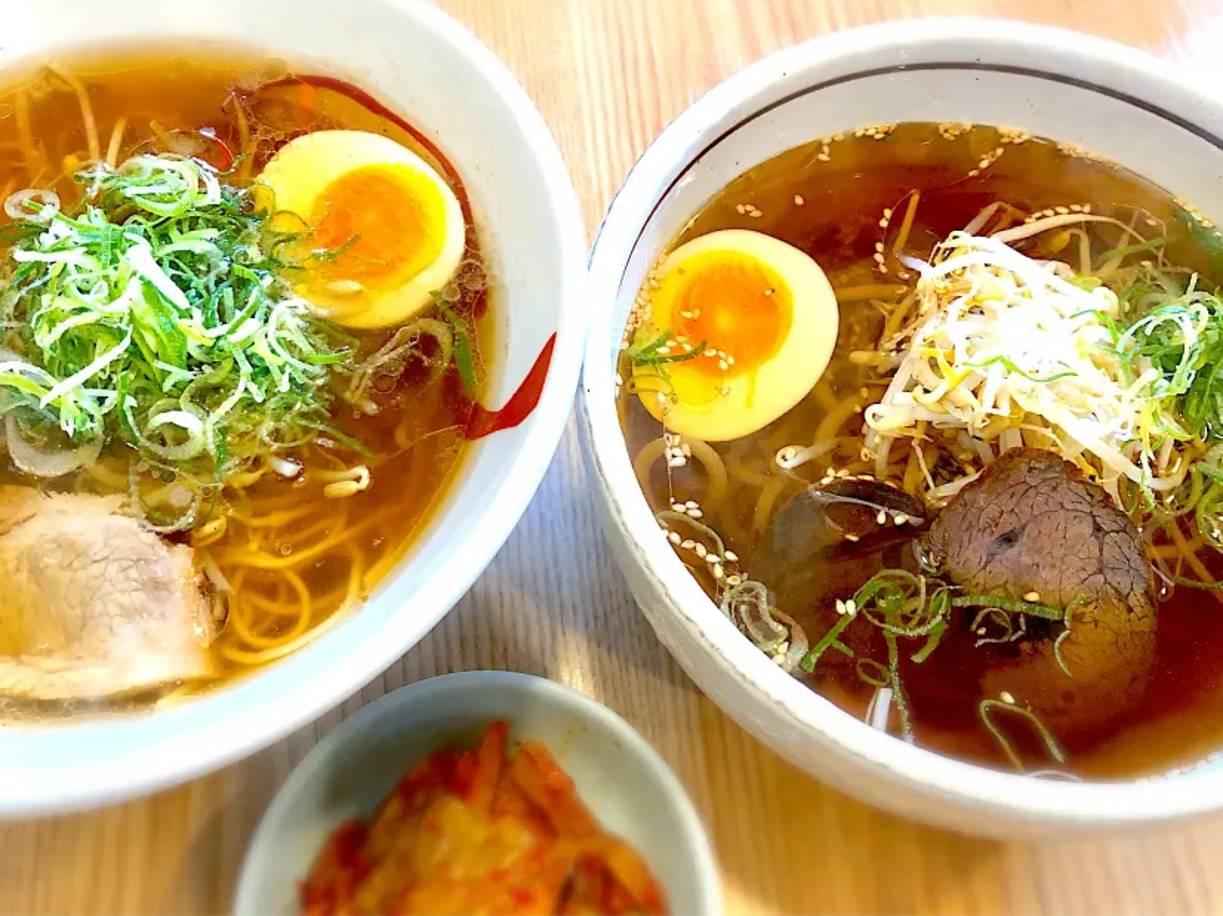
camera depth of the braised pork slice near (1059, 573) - 11.8 inches
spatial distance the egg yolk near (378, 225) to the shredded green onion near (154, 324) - 2.4 inches
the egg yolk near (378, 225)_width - 1.2 inches
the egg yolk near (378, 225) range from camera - 13.2 inches
